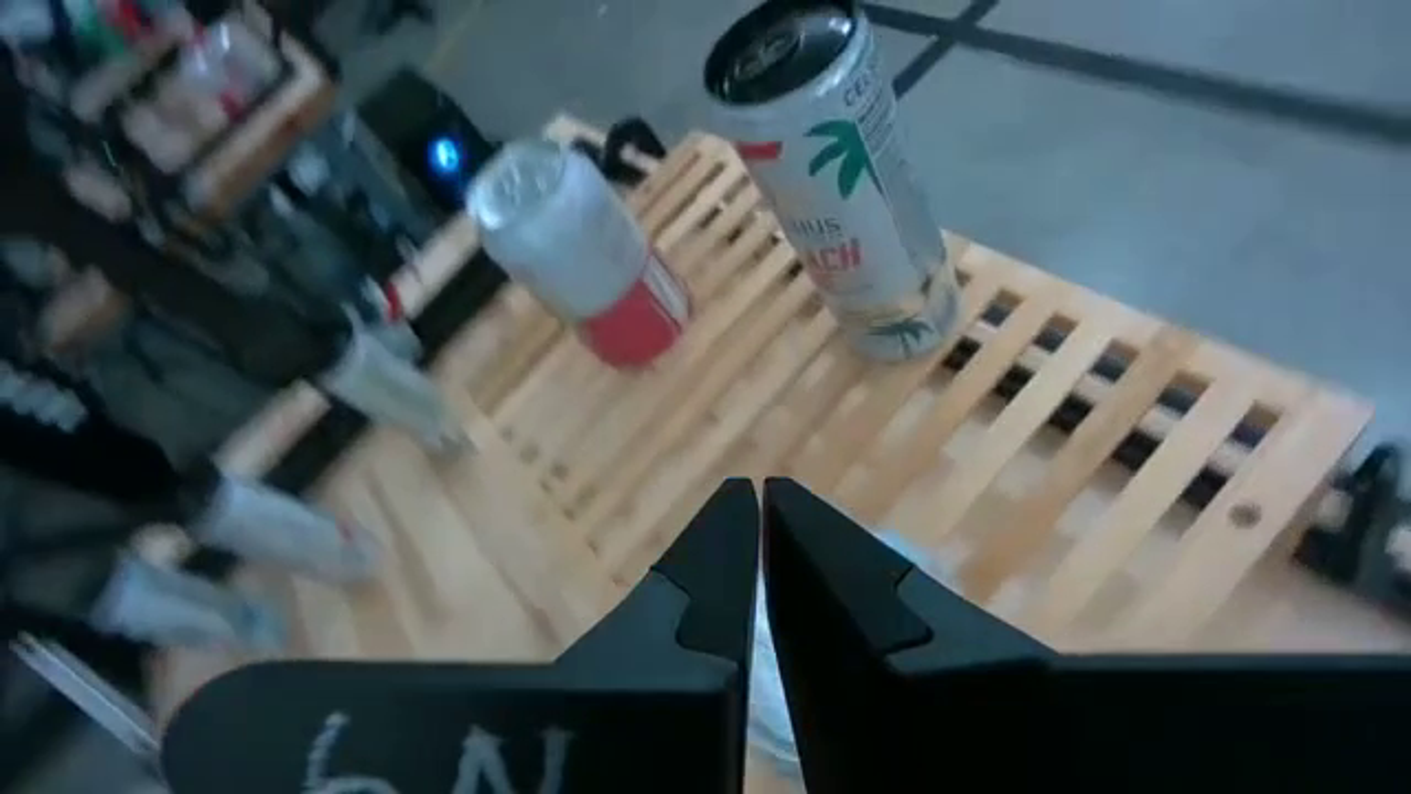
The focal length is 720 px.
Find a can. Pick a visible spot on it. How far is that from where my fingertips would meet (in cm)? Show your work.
Where the fingertips would meet: at (770, 513), depth ≈ 10.9 cm
Can: at (796, 80), depth ≈ 21.8 cm
Ahead = object depth - fingertip depth = 21.8 - 10.9 = 10.9 cm
Right of the fingertips ≈ 1.9 cm
Down from the fingertips ≈ -11.3 cm
Distance = √(ahead² + right² + down²) = √(10.9² + 1.9² + (-11.3)²) = 15.8 cm
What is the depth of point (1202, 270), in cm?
129.9
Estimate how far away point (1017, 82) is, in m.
1.737
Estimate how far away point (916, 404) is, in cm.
32.1
